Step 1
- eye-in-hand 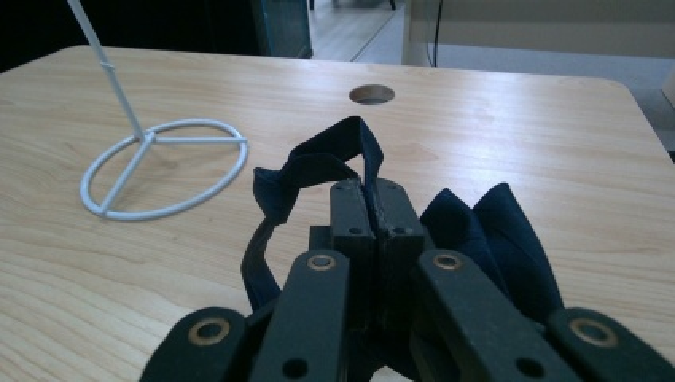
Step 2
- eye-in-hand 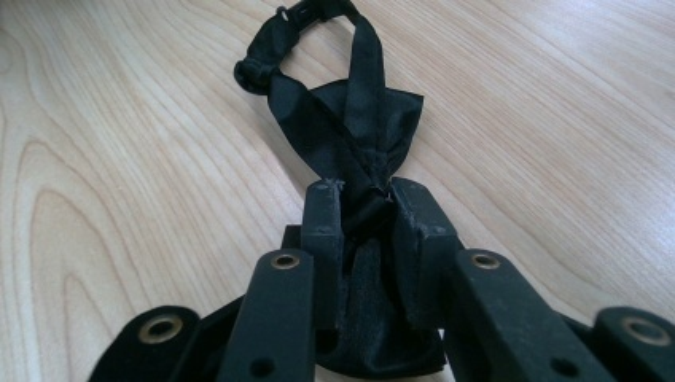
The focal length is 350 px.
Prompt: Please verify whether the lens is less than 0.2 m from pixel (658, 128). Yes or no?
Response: yes

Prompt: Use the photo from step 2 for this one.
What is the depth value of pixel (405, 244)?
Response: roughly 0.080 m

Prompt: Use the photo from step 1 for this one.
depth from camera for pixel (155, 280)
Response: roughly 0.209 m

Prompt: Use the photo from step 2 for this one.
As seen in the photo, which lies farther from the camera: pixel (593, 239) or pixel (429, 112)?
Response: pixel (429, 112)

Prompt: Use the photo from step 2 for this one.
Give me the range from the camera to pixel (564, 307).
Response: roughly 0.097 m

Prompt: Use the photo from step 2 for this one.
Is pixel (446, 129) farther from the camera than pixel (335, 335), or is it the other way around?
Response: pixel (446, 129)

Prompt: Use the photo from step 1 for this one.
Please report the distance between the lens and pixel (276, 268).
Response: roughly 0.210 m

